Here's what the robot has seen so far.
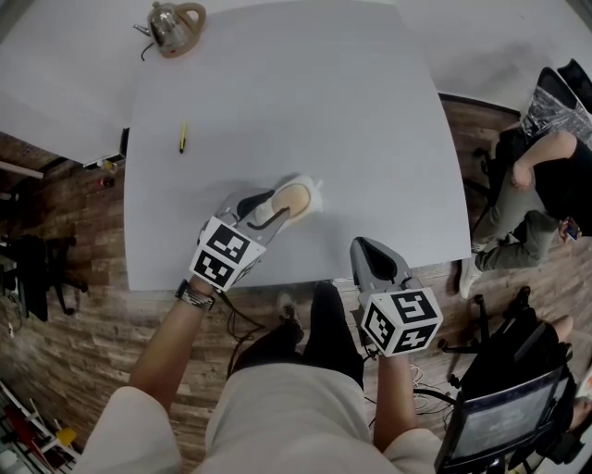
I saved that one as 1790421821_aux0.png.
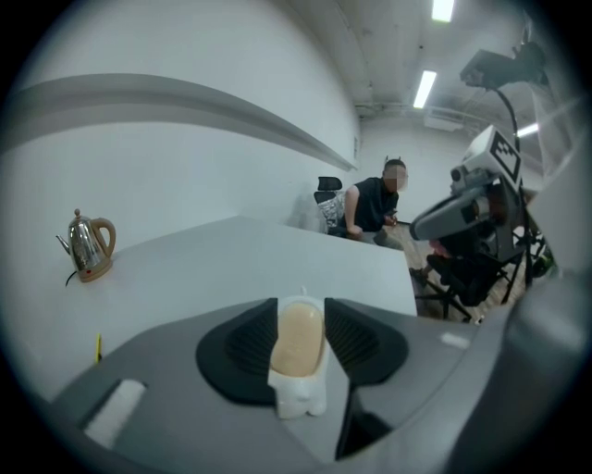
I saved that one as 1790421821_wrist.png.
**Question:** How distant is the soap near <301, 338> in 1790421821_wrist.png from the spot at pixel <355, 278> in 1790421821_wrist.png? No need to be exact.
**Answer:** 0.25m

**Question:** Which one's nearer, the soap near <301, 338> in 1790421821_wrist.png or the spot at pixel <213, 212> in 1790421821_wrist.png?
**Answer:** The soap near <301, 338> in 1790421821_wrist.png

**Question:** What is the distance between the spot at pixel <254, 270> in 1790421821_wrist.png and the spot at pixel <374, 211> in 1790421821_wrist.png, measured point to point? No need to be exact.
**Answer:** 1.02m

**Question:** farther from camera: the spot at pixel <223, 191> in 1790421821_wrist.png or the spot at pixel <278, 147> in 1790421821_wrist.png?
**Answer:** The spot at pixel <278, 147> in 1790421821_wrist.png

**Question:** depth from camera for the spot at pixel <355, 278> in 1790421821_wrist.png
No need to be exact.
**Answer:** 0.33m

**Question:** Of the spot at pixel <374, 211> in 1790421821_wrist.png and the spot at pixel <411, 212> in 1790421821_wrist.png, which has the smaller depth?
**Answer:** The spot at pixel <374, 211> in 1790421821_wrist.png

